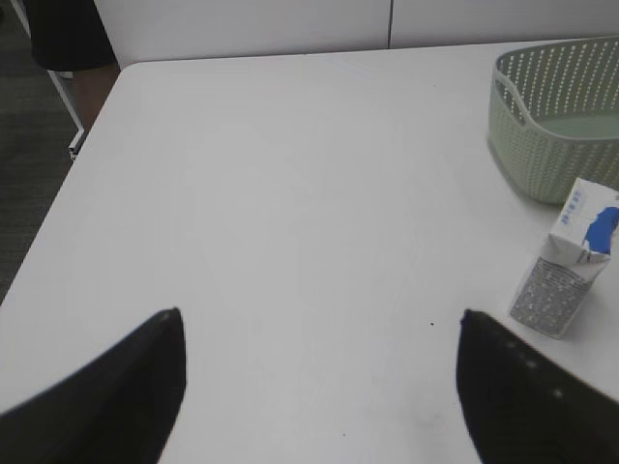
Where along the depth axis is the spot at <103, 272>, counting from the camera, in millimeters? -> 438mm
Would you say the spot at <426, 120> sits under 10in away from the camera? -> no
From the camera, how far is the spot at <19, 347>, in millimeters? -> 390mm
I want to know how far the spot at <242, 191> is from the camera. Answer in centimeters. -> 50.1cm
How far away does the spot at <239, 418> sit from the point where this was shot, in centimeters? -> 34.3cm
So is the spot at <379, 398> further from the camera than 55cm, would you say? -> no
